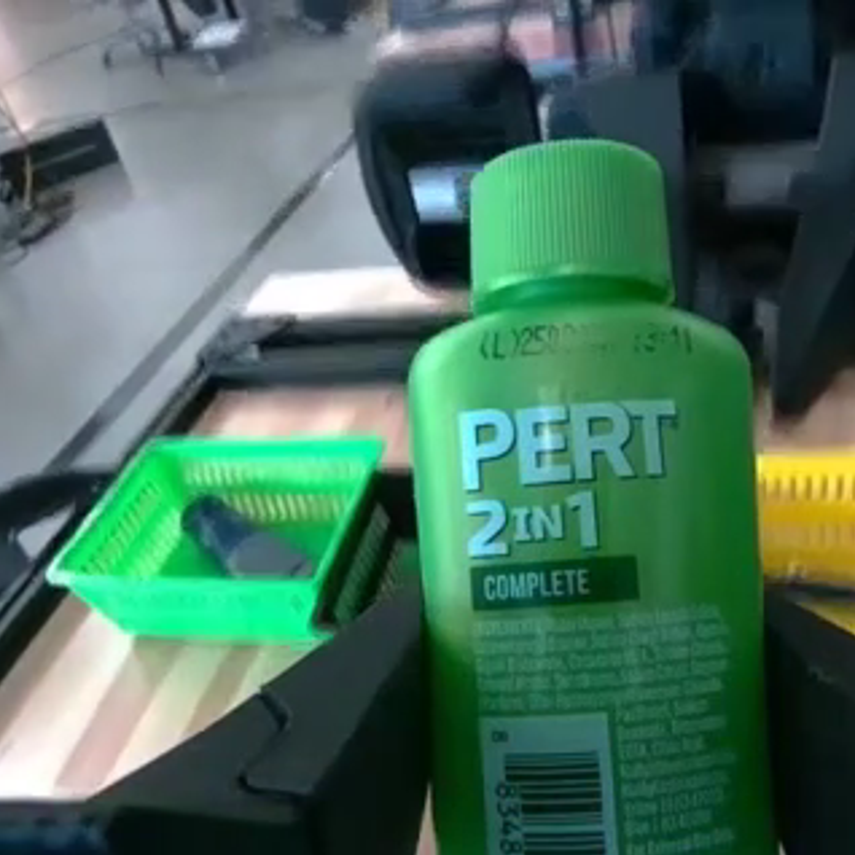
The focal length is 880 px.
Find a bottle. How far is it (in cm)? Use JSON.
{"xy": [582, 579], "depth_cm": 8.2}
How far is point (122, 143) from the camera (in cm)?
443.2
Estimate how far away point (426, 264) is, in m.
0.234
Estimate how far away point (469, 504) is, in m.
0.086
